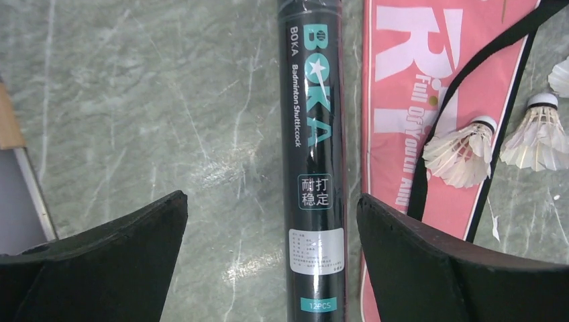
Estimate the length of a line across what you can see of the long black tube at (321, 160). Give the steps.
Real size ≈ 6.0 cm
Edge pixels: (283, 161), (343, 160)
Size in pixels = √((343 - 283)² + (161 - 160)²) = 60 px
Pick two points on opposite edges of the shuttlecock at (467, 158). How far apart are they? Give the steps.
Real size ≈ 5.8 cm
Edge pixels: (454, 131), (479, 183)
Size in pixels = √((479 - 454)² + (183 - 131)²) = 58 px
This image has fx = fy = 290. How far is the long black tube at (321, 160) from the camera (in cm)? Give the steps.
Depth = focal length × real size / size in pixels = 290 × 6.0 / 60 = 29.0 cm
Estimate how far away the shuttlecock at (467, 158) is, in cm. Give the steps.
Depth = focal length × real size / size in pixels = 290 × 5.8 / 58 = 29.0 cm
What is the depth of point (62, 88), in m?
0.326
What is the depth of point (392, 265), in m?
0.100
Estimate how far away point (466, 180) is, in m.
0.301
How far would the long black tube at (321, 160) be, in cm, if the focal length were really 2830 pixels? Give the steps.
Depth = focal length × real size / size in pixels = 2830 × 6.0 / 60 = 283.0 cm
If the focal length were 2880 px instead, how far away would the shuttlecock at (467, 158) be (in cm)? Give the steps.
Depth = focal length × real size / size in pixels = 2880 × 5.8 / 58 = 288.0 cm
